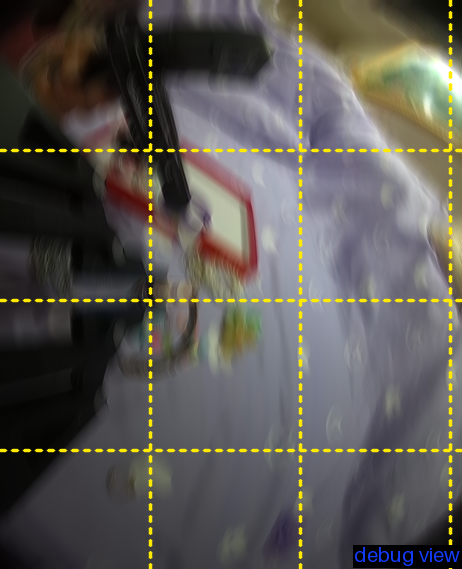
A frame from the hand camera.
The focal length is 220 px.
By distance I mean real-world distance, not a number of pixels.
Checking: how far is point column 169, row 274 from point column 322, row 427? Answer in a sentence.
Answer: It's about 13 inches.
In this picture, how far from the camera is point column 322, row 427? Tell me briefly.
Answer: Approximately 10 inches.
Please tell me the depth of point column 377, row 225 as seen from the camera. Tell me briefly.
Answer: 16 inches or so.
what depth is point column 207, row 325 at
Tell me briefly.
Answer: 9 inches or so.
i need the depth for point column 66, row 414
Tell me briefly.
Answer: 2 inches or so.
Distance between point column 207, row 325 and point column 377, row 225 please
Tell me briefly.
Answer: Estimated: 19 inches.
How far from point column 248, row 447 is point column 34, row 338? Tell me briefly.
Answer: roughly 9 inches
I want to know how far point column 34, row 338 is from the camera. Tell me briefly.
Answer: 5 inches or so.
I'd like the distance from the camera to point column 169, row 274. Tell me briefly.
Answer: 9 inches.
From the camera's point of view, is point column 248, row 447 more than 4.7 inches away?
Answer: Yes.
